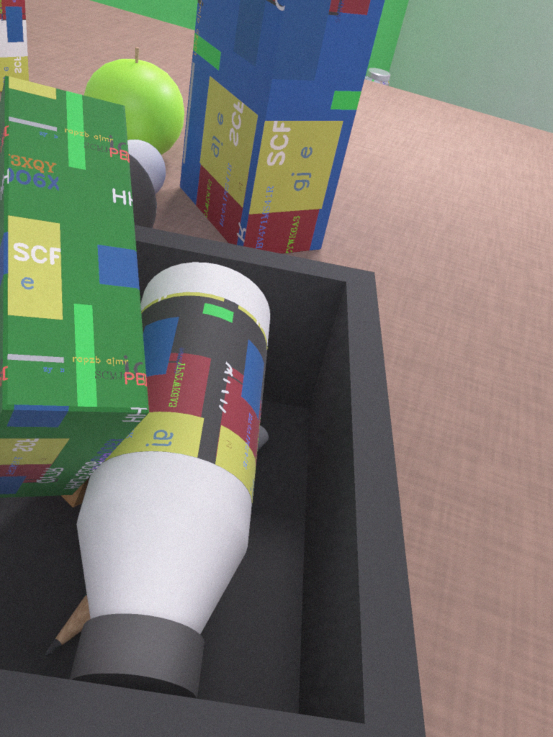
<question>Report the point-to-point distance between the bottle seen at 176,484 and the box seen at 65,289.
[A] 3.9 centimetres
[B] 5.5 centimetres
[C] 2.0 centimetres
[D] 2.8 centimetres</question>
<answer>[B]</answer>
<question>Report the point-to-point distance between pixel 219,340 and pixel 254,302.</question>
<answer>2.7 centimetres.</answer>
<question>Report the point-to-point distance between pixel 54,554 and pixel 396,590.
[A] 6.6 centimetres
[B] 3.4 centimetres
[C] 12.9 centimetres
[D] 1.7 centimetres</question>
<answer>[C]</answer>
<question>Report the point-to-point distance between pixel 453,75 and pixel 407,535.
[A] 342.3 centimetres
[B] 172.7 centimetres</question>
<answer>[A]</answer>
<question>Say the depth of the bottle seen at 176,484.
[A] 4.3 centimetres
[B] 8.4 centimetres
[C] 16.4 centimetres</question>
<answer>[C]</answer>
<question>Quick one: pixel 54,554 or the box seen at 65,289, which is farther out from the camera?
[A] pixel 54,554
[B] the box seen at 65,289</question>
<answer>[A]</answer>
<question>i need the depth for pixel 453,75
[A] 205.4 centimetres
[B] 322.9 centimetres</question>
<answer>[B]</answer>
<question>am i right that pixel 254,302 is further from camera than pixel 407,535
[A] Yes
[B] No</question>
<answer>[B]</answer>
